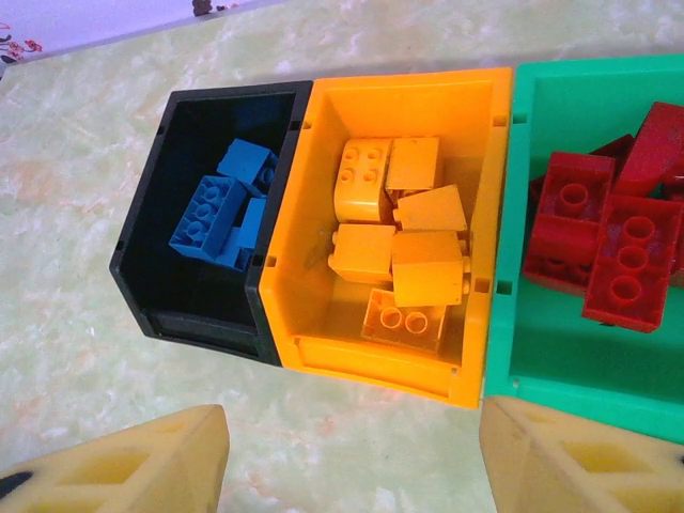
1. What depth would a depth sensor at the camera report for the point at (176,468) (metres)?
0.069 metres
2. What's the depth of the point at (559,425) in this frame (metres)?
0.074 metres
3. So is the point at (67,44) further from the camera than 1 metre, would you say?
no
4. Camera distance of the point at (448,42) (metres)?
0.336 metres
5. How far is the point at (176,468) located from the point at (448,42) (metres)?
0.358 metres
